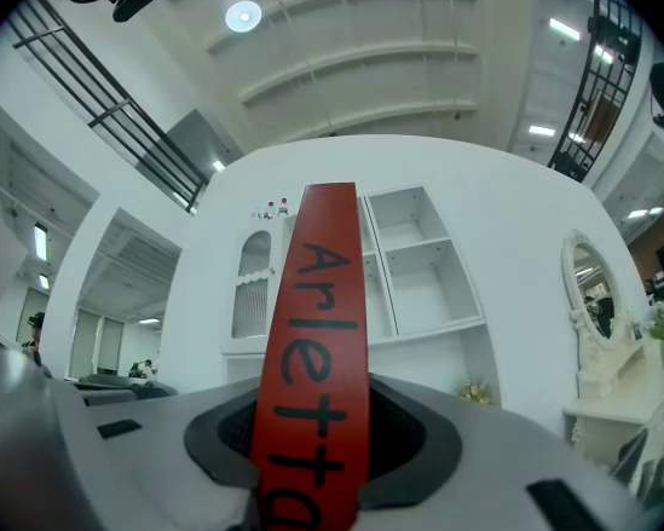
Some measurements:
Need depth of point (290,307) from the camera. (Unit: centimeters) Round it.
9cm
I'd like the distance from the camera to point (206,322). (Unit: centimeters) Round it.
104cm
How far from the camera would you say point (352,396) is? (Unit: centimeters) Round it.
6cm
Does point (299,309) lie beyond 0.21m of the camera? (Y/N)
N
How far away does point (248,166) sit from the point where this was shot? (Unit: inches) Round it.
80in
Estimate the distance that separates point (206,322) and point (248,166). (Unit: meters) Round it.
1.92m
